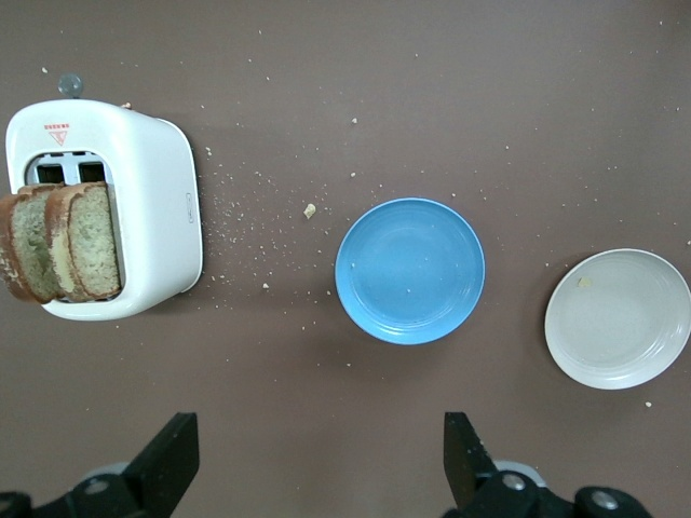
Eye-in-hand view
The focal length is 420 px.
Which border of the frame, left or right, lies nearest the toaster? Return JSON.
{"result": "left"}
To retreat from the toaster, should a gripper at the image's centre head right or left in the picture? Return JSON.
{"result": "right"}
